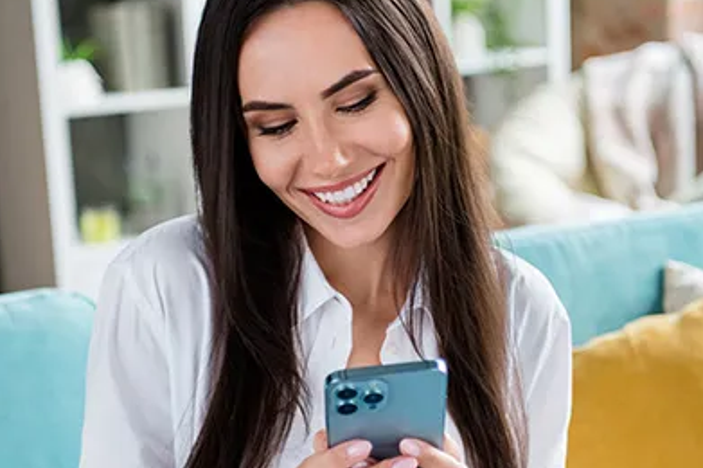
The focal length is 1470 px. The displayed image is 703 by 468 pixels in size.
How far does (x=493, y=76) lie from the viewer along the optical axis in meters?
4.43

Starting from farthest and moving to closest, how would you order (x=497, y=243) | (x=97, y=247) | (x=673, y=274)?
(x=97, y=247), (x=673, y=274), (x=497, y=243)

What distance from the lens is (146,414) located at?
48.5 inches

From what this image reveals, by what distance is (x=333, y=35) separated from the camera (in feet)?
3.87

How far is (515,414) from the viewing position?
132cm

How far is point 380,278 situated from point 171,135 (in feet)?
8.56

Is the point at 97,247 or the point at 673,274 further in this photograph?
the point at 97,247

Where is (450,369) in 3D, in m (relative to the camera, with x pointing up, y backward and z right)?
(-0.12, -1.29, 0.09)

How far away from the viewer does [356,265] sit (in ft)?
4.48

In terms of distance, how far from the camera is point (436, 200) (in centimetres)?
127

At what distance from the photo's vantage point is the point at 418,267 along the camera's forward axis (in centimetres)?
132

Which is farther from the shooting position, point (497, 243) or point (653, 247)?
point (653, 247)

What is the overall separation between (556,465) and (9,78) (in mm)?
2685

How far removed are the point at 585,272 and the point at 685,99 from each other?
6.71 ft

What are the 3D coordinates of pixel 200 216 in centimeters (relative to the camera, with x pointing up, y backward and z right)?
(1, -128, -13)

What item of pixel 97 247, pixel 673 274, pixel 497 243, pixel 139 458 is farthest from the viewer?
pixel 97 247

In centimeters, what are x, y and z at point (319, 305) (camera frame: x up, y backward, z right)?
(-6, -130, -3)

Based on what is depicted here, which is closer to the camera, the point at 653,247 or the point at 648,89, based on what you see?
the point at 653,247

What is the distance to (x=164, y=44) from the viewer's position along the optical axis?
3832 millimetres

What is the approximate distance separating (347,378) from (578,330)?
2.71 ft

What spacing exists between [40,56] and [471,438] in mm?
2451

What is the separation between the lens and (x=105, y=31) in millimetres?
3820

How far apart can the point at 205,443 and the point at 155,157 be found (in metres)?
2.84
